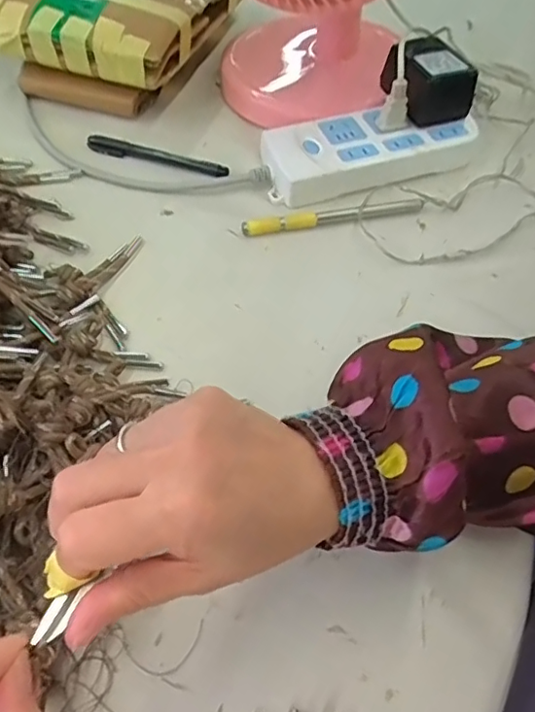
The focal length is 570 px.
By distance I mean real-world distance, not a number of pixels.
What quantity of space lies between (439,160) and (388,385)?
297 millimetres

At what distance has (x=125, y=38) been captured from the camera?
498 mm

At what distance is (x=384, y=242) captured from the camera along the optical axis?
0.45 m

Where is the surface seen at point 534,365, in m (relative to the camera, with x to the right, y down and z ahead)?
(0.138, 0.005, 0.293)

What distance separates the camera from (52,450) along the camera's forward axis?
305 millimetres

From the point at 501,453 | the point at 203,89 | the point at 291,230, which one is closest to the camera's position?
the point at 501,453

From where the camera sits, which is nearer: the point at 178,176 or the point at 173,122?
the point at 178,176

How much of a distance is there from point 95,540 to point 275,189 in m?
0.36

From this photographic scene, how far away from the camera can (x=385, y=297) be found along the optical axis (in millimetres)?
427

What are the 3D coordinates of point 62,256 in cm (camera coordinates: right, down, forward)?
(-16.0, -7.7, 44.3)

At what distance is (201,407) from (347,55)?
492 mm

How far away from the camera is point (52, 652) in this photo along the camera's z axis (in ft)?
0.68

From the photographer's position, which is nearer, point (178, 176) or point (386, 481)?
point (386, 481)

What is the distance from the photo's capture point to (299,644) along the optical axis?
28.8 centimetres

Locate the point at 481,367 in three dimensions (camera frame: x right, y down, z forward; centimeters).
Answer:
(11.6, 0.6, 30.7)

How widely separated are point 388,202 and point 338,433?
11.02 inches

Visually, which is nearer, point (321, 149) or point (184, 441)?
point (184, 441)

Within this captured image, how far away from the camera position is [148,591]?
21.1 centimetres

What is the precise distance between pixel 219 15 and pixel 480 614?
622 millimetres

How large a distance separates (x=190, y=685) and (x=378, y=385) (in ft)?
0.57

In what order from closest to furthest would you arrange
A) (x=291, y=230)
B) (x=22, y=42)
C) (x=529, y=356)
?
1. (x=529, y=356)
2. (x=291, y=230)
3. (x=22, y=42)

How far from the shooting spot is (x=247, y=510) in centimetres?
20.6

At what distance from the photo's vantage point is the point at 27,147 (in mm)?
525
